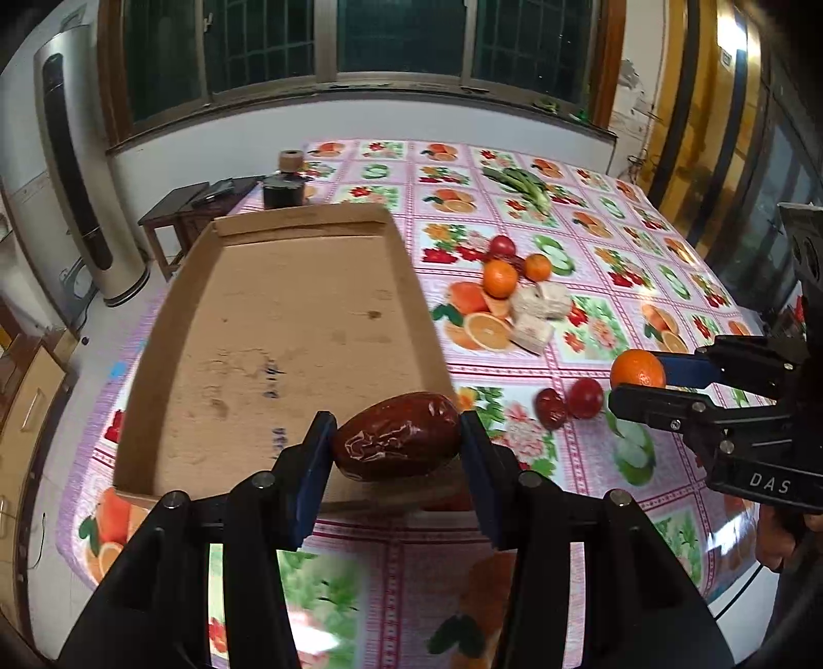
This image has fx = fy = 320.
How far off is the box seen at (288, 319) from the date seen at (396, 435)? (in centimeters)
18.2 cm.
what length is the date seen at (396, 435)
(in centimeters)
4.5 cm.
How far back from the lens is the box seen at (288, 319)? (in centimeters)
25.3 cm.
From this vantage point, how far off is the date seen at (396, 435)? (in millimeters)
101 mm.
